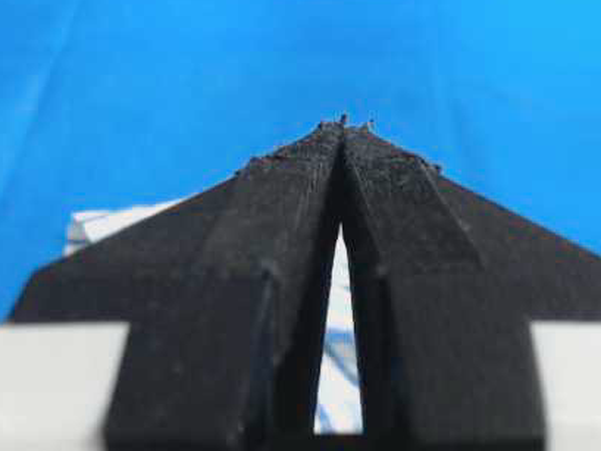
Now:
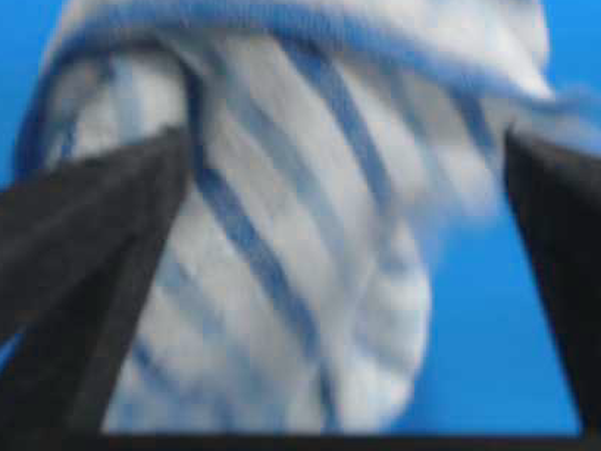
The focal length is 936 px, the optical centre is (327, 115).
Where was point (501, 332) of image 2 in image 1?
hidden
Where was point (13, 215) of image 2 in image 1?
on the gripper
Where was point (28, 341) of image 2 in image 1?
on the gripper
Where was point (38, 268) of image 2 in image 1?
on the gripper
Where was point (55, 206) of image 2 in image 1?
on the gripper
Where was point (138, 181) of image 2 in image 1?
on the gripper
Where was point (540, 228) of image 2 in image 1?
on the gripper
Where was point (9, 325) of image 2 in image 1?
on the gripper
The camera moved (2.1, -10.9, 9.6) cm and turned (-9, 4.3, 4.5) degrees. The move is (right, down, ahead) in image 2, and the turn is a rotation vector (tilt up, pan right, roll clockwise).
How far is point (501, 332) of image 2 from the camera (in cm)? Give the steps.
Same point in image 1: hidden, so can't triangulate
Depth: about 42.2 cm
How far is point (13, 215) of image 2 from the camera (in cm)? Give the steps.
Same point in image 1: it moves with the camera, so can't triangulate
Depth: about 11.4 cm
